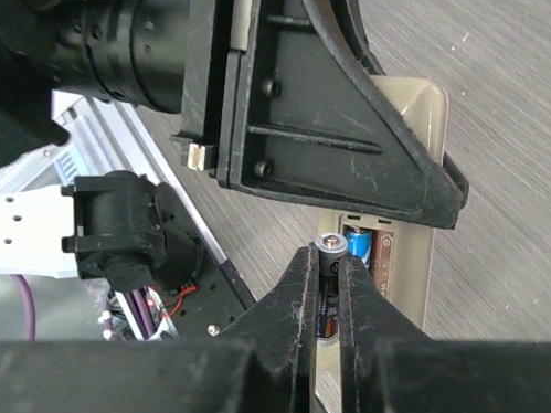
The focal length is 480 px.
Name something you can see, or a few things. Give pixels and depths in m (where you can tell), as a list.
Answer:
- blue battery [362,244]
- remote [413,263]: 0.195 m
- dark battery [329,244]: 0.139 m

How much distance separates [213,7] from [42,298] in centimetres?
52.1

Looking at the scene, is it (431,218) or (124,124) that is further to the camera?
(124,124)

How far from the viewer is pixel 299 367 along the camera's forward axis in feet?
0.212

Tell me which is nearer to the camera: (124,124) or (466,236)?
(466,236)

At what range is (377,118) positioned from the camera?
0.167m

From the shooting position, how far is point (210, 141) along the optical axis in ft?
0.595

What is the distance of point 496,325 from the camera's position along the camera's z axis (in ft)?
1.210

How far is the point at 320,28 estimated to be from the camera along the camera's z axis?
160 mm

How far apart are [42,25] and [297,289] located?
0.166m

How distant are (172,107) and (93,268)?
0.237m

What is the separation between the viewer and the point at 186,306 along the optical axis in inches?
19.43

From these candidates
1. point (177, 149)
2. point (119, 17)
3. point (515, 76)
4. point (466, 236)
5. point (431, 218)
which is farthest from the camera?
point (177, 149)

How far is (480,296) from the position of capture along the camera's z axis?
38.1cm

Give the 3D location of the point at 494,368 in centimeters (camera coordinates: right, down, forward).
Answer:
(1.5, 1.1, 3.1)

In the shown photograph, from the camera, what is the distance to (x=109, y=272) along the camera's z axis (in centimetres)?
40.0

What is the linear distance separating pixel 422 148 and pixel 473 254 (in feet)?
0.881

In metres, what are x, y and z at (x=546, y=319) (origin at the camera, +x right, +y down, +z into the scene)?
(0.215, 0.090, 0.354)
